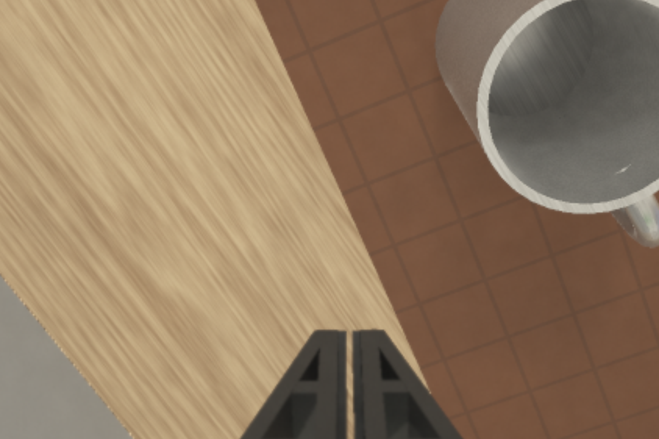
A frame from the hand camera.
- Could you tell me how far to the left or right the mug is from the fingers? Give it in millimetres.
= 93 to the right
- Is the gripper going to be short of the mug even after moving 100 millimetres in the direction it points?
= yes
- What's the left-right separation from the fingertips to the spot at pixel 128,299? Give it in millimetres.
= 98 to the left
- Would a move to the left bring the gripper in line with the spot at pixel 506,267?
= no
